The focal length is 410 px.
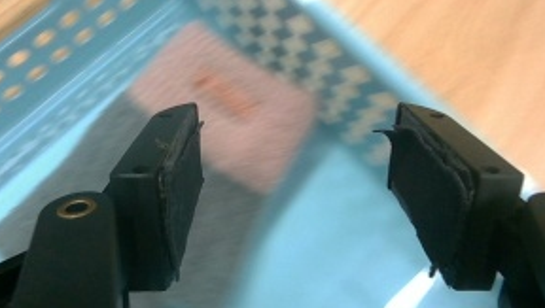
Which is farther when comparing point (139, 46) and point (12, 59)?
point (139, 46)

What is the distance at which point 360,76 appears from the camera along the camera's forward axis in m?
0.159

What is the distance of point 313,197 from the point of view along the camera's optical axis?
0.219 metres

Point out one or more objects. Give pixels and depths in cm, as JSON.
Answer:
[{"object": "basket", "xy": [10, 95], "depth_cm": 20.4}]

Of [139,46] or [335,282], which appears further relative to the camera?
[139,46]

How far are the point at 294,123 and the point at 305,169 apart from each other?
41 millimetres

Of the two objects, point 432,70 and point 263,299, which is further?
point 432,70

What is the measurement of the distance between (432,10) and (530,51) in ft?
0.206

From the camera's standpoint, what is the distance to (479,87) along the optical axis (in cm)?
23.8

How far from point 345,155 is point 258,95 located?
0.208 ft

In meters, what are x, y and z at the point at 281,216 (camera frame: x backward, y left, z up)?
(-0.216, -0.004, -0.033)

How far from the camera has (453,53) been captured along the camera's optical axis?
0.242 metres

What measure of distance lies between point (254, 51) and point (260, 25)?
28 millimetres

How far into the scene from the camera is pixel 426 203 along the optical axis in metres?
0.093

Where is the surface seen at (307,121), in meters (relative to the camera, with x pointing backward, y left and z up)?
(-0.190, -0.016, 0.015)

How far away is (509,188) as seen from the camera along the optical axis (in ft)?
0.248

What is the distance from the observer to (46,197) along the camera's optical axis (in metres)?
0.214

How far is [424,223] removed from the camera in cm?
9.3
